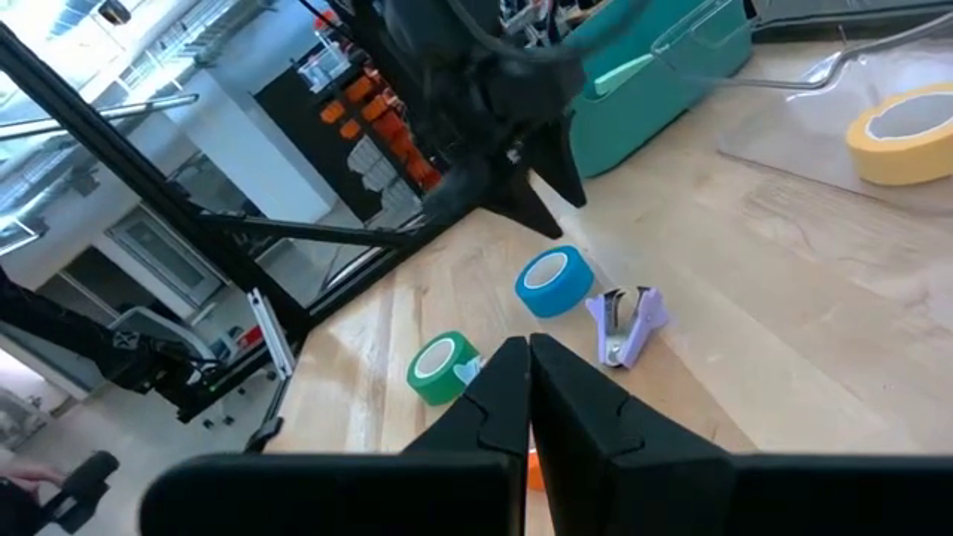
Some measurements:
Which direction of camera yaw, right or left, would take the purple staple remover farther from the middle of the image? left
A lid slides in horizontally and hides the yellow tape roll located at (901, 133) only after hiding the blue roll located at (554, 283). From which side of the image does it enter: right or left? left
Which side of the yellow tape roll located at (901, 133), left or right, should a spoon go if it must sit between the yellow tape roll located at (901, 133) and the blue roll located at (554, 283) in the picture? left
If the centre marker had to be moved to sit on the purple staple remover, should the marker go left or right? right
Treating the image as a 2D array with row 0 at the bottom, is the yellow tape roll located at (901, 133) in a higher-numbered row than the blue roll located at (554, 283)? yes
